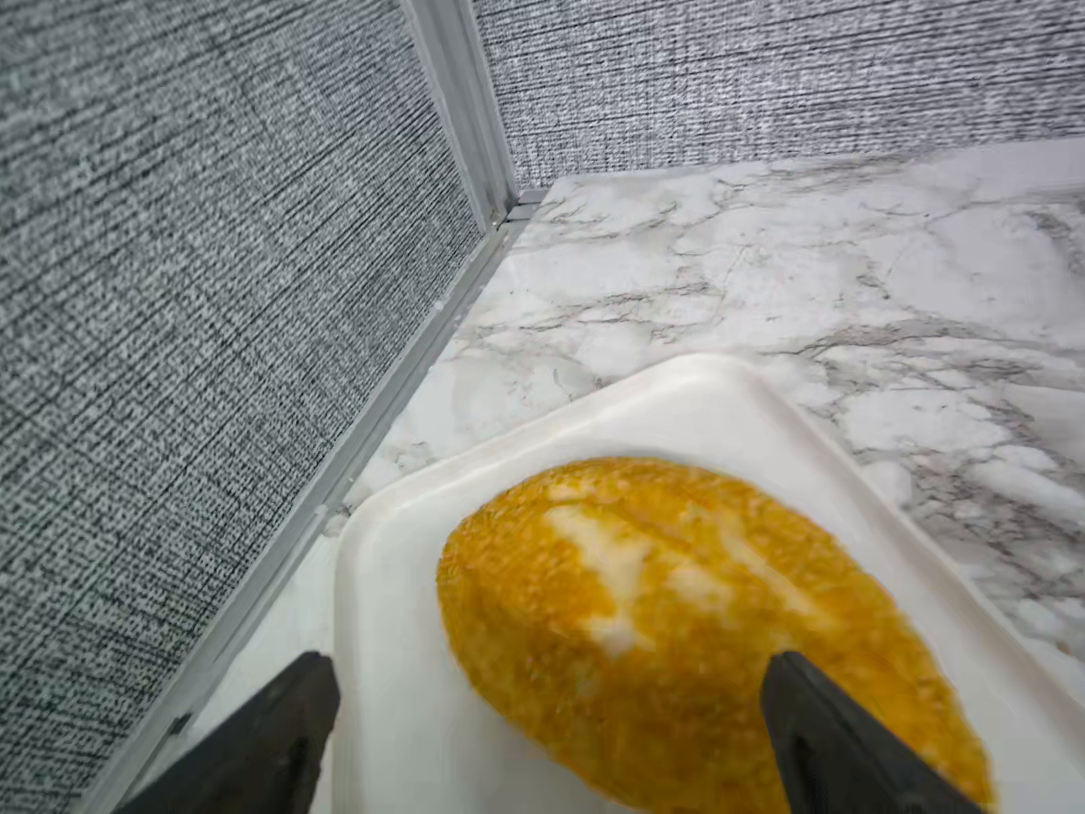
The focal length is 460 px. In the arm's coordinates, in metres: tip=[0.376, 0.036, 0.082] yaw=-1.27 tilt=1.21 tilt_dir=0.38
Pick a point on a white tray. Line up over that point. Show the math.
White tray: at (428, 750)
Going straight down, the gripper lands at: (571, 715)
Offset right in the picture ≈ -0.059 m
Offset up in the picture ≈ -0.001 m
Picture right, in the arm's axes = (cos(yaw), sin(yaw)) = (cos(-1.27), sin(-1.27)) = (0.296, -0.955)
Picture up, in the arm's axes = (-sin(yaw), cos(yaw)) = (0.955, 0.296)
Move = offset right × picture right + offset up × picture up = -0.059 × (0.296, -0.955) + (-0.001) × (0.955, 0.296) = (-0.018, 0.056) m
Target = tip + move = (0.376, 0.036) + (-0.018, 0.056) = (0.358, 0.092) m
Distance to move = √((-0.018)² + 0.056²) = 0.059 m
Already lined up (within 0.02 m)? 0.059 ≥ 0.02, so no
